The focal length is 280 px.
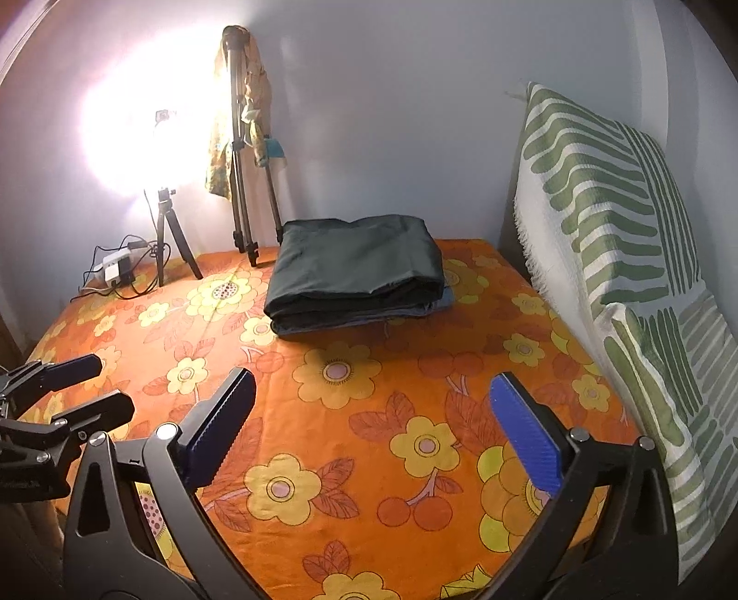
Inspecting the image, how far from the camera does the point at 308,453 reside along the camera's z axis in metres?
0.24

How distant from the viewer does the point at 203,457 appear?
65 mm

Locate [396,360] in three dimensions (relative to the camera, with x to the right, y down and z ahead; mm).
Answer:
(33, 84, 352)

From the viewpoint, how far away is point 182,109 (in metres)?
0.40

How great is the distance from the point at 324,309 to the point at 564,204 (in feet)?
1.57

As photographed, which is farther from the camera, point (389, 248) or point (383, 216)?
point (383, 216)

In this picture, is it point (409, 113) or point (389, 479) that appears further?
point (409, 113)

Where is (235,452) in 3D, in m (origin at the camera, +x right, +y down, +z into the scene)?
(-0.139, 0.162, 0.237)

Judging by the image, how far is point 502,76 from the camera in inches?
17.57

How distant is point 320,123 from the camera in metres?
0.49

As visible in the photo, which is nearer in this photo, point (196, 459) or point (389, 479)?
point (196, 459)

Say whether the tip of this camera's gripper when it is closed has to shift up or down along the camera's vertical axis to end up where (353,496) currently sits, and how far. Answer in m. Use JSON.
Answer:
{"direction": "down", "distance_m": 0.145}

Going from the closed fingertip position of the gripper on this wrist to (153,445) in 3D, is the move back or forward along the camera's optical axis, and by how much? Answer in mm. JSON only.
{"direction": "back", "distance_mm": 73}

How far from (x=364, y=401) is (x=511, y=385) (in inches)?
9.05

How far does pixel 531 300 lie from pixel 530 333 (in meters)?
0.10

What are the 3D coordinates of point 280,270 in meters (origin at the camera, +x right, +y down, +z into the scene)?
(-0.136, -0.036, 0.415)

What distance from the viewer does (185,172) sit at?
487mm

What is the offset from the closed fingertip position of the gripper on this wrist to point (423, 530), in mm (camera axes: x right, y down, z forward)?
(44, 167, 51)

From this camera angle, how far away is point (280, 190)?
56.4cm

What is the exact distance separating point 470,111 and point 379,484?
0.66 m

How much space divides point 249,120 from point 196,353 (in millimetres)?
397

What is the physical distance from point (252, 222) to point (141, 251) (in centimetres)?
32.5

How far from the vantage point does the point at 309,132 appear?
502mm

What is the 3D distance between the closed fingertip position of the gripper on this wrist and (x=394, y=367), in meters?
0.22

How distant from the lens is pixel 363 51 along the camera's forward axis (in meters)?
0.41

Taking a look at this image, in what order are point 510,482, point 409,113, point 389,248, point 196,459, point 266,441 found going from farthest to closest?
point 409,113
point 389,248
point 266,441
point 510,482
point 196,459

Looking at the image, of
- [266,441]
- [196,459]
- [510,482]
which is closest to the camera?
[196,459]
